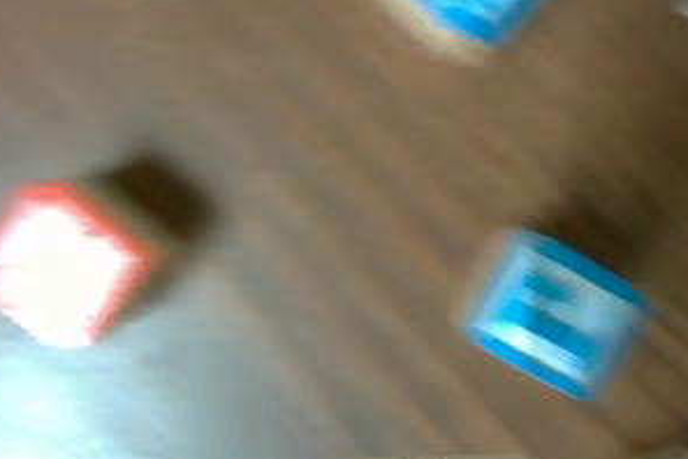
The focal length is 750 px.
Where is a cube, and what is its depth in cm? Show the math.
Pixel: (552, 311)
Endpoints: (521, 368), (583, 256)
Size in pixels = sqrt((583 - 521)^2 + (368 - 256)^2) = 128 px
Real size ≈ 2.9 cm
Depth = focal length * real size / size in pixels = 750 * 2.9 / 128 = 17.0 cm
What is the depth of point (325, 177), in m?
0.197
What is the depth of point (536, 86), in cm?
19.4
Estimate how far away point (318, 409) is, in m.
0.209
